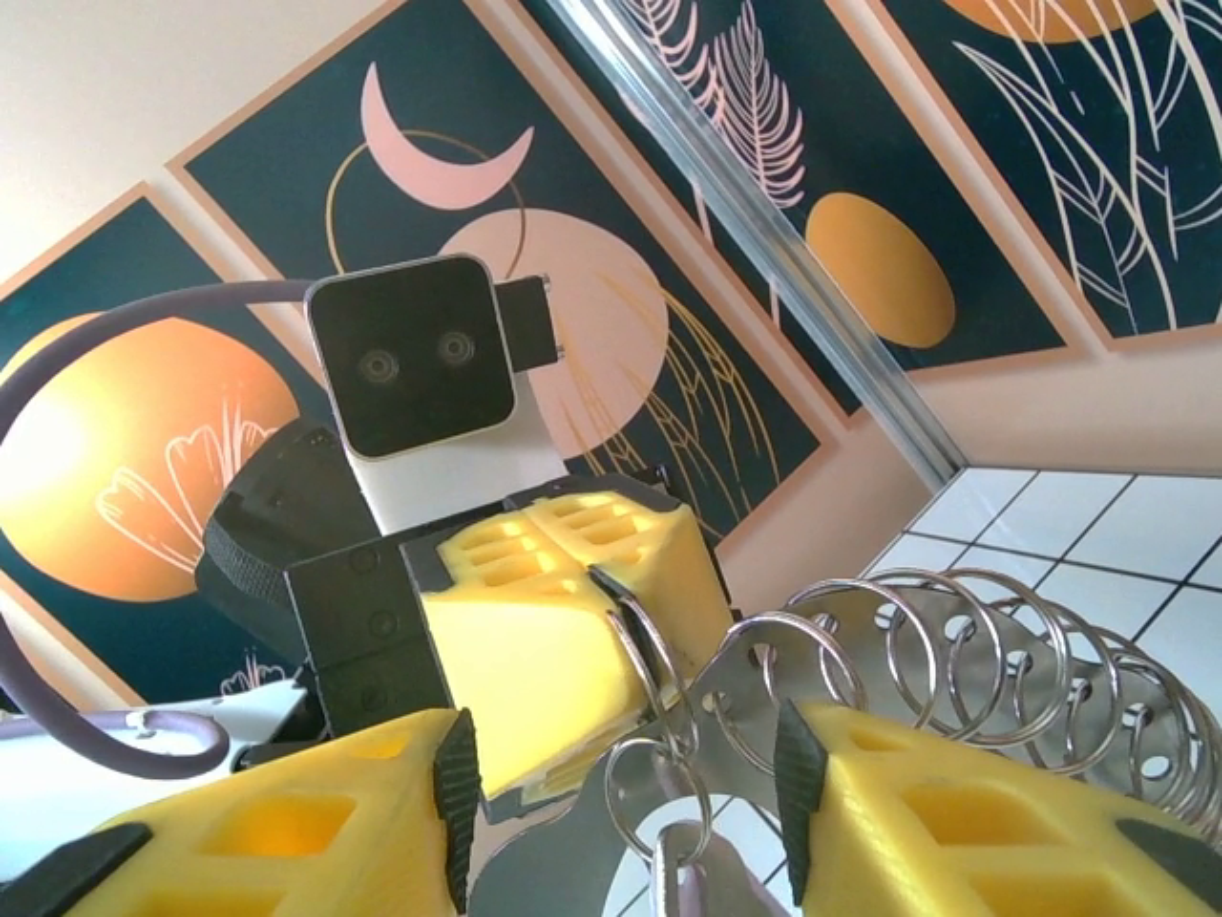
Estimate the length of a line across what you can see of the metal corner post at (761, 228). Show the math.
True span ≈ 4.9 cm
Edges: (741, 245), (780, 214)
Apparent span = sqrt((780 - 741)^2 + (245 - 214)^2) = 50 px
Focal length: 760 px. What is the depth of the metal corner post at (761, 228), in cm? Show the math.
Distance = focal length * true span / apparent span = 760 * 4.9 / 50 = 74.5 cm
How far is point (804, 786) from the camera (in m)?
0.081
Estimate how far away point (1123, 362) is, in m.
0.563
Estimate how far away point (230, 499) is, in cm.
23.7
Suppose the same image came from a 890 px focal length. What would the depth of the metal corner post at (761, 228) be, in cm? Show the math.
Distance = focal length * true span / apparent span = 890 * 4.9 / 50 = 87.2 cm
